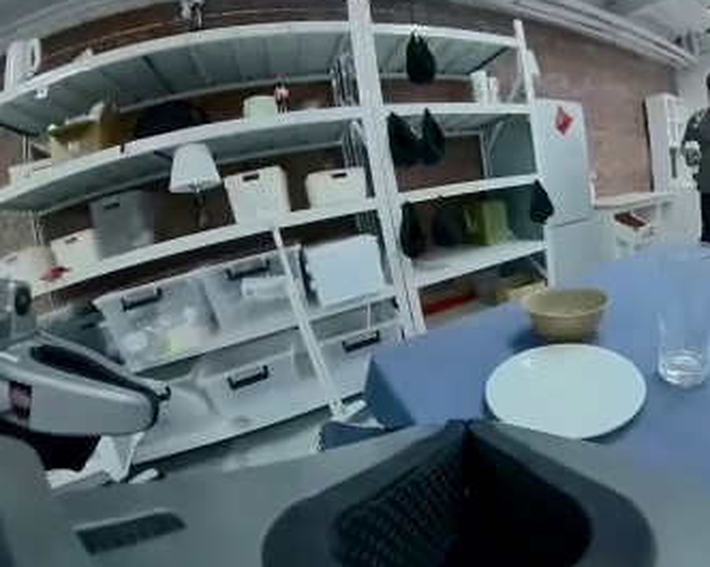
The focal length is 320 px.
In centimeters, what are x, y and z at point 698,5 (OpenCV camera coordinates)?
(336.5, -311.4, 140.8)

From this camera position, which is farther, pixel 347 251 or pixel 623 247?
pixel 623 247

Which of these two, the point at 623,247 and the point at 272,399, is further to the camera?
the point at 623,247

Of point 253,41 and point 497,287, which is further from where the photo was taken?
point 497,287

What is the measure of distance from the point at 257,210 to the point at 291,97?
0.881 meters

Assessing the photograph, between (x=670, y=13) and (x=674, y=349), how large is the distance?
15.208ft

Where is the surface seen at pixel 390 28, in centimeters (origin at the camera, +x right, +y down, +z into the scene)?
(8.8, -122.1, 132.0)

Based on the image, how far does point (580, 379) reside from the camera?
0.873 feet

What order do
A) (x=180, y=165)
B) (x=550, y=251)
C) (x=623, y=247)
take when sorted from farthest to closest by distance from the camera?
1. (x=623, y=247)
2. (x=550, y=251)
3. (x=180, y=165)

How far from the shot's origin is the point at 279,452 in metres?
1.520

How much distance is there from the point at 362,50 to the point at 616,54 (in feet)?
10.879

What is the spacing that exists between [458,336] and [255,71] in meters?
1.868

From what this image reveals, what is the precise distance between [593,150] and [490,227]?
1.796 m

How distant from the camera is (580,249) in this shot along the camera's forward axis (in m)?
1.849

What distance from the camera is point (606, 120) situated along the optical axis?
238.2 centimetres

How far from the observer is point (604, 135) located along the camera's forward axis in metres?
2.406

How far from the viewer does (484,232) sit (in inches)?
75.23

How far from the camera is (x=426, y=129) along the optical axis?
1396mm

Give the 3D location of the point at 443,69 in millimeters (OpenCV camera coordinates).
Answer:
(516, -1465, 1885)

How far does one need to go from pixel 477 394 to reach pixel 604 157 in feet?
11.356

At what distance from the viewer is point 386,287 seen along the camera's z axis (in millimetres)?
1527

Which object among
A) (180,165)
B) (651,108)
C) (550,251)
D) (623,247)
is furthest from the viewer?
(651,108)

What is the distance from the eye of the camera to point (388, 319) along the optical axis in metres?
1.530
